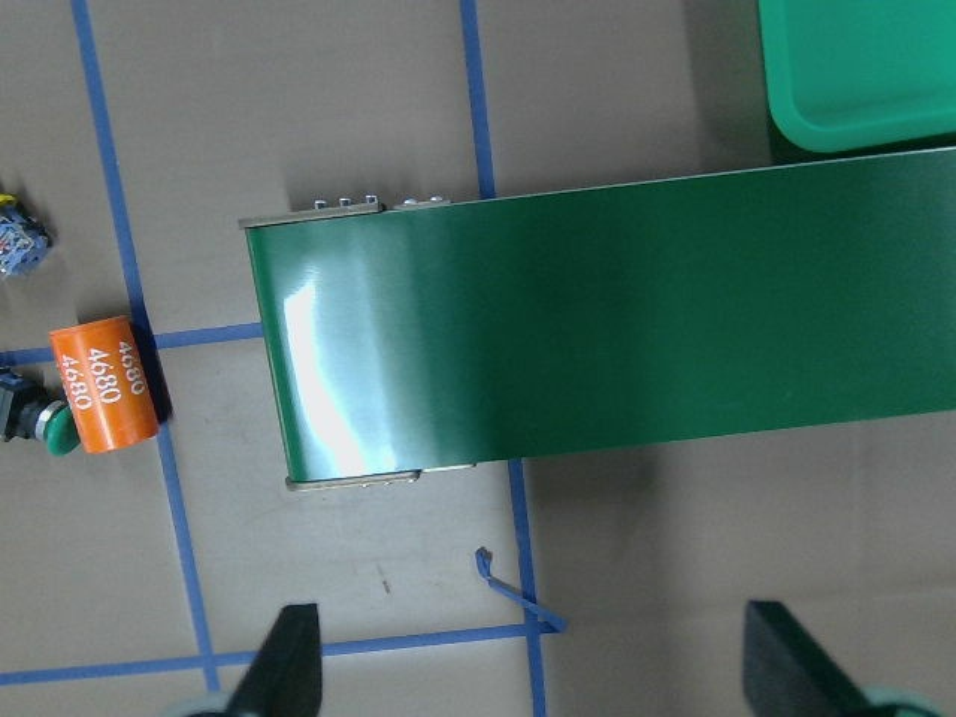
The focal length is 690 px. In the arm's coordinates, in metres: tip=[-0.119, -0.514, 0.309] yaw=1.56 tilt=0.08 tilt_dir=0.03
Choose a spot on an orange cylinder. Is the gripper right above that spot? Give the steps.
Orange cylinder: at (97, 357)
Spot straight below the gripper: (502, 385)
Offset right in the picture ≈ -0.247 m
Offset up in the picture ≈ 0.012 m
Picture right, in the arm's axes = (cos(yaw), sin(yaw)) = (cos(1.56), sin(1.56)) = (0.011, 1.000)
Picture up, in the arm's axes = (-sin(yaw), cos(yaw)) = (-1.000, 0.011)
Move = offset right × picture right + offset up × picture up = -0.247 × (0.011, 1.000) + 0.012 × (-1.000, 0.011) = (-0.015, -0.247) m
Target = tip + move = (-0.119, -0.514) + (-0.015, -0.247) = (-0.134, -0.761) m
Length of the move = √((-0.015)² + (-0.247)²) = 0.247 m
Lined up (within 0.02 m)? 0.247 ≥ 0.02, so no
